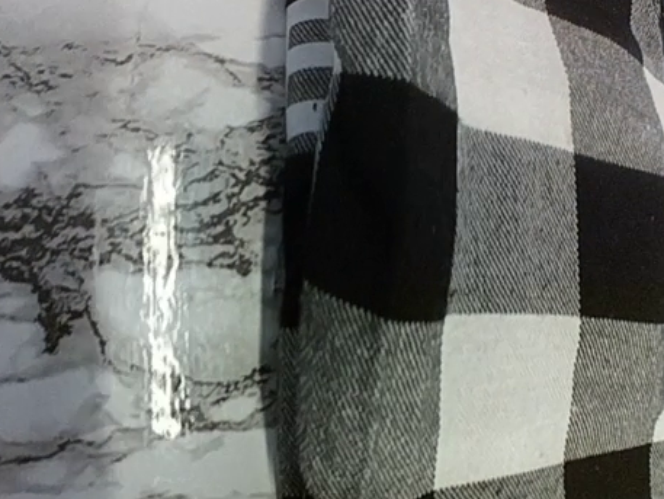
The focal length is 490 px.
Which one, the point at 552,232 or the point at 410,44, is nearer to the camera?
the point at 410,44

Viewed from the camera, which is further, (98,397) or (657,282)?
(657,282)

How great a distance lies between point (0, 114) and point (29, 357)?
0.049 metres

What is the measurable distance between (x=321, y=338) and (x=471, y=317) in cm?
3.1

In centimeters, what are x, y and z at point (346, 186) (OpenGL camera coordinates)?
(0.2, 1.0, -8.2)

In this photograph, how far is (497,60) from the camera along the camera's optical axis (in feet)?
0.321

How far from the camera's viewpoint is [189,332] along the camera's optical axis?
0.094 meters

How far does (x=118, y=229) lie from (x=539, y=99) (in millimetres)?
95

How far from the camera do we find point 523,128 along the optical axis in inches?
3.92

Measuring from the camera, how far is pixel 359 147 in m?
0.081

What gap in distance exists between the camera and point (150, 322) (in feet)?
0.298

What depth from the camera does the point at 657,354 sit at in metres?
0.121

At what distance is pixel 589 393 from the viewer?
0.361ft

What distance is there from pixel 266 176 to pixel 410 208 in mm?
39

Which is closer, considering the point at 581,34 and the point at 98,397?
the point at 98,397

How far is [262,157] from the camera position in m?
0.107

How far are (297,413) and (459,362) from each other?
0.033 meters

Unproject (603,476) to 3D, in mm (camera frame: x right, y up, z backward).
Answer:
(78, -62, -114)

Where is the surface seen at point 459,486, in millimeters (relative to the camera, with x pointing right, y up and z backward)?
(28, -51, -95)

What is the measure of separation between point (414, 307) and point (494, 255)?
2.4 cm

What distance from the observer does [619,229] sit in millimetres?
111
